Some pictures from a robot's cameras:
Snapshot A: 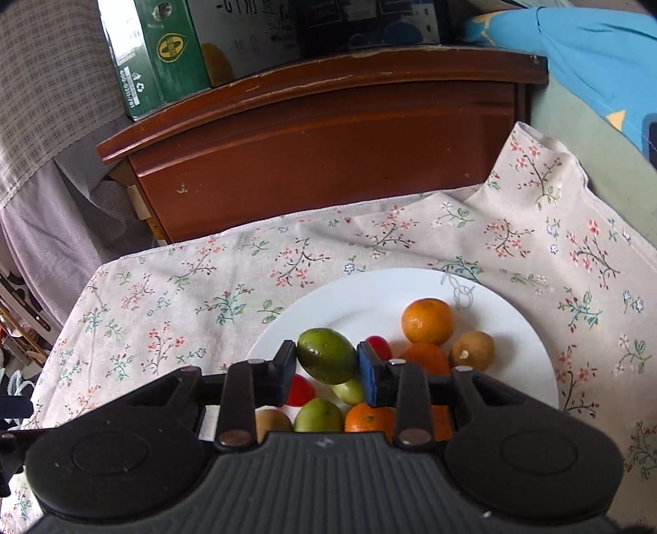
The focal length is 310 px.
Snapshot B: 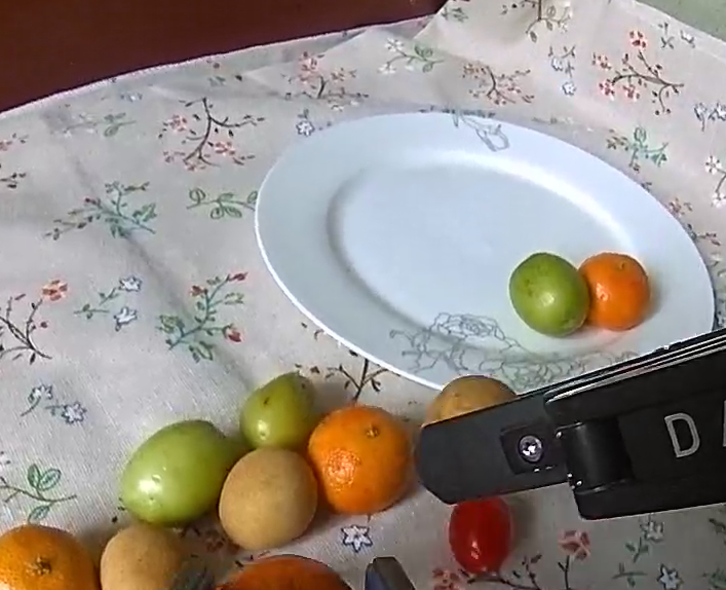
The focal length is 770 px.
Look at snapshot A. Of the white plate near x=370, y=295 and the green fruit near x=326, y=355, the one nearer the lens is the green fruit.
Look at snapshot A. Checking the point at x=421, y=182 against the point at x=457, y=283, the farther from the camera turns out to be the point at x=421, y=182.
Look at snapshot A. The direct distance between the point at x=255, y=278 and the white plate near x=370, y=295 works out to 114 mm.
